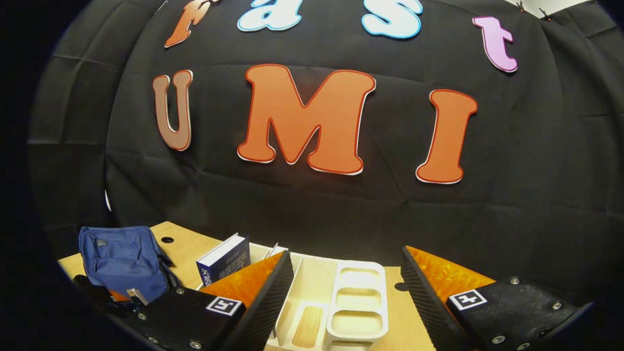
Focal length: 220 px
[INFO] estimated depth of the point at (454, 144): 20.2 inches
[INFO] the point at (183, 103) camera range: 22.6 inches
[INFO] distance from camera to the point at (277, 236): 27.9 inches
[INFO] the point at (460, 109) ↔ the point at (277, 236) distance: 29.5 inches
[INFO] camera depth of the point at (460, 109): 19.0 inches
[INFO] nearer item, the point at (170, 226) vs the point at (355, 72): the point at (355, 72)
[INFO] Euclidean distance the point at (355, 72) to the point at (183, 103): 22.0 inches
